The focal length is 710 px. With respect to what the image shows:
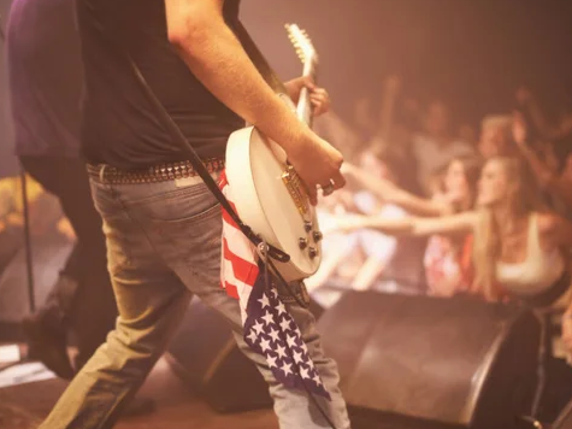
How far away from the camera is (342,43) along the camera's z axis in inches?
136

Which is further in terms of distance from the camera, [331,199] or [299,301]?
[331,199]

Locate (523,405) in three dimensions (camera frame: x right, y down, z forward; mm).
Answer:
(864, 695, 2560)

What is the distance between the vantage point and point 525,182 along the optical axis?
10.1ft

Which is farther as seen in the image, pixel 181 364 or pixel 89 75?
pixel 181 364

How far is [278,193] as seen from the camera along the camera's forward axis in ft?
4.96

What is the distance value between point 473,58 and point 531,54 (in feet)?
0.83

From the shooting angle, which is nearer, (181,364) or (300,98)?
(300,98)

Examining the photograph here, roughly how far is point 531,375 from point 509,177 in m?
0.90

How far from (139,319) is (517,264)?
1922 mm

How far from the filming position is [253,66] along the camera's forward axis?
1.43 meters

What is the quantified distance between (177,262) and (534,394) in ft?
5.54

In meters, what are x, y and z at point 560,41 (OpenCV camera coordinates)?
(1.13, -0.71, 2.90)

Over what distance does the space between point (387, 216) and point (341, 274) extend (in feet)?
1.39

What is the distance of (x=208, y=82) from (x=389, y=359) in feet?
5.03

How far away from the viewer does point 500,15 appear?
3026mm

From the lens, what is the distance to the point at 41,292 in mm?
3967

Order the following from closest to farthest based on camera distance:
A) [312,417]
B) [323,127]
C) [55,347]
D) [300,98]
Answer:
1. [312,417]
2. [300,98]
3. [55,347]
4. [323,127]

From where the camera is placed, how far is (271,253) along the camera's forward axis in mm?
1442

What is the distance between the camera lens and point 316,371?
1.50 m

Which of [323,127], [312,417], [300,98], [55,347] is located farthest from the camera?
[323,127]

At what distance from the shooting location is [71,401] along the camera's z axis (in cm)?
182

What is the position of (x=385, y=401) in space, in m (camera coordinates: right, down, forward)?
(0.36, 0.67, 2.50)
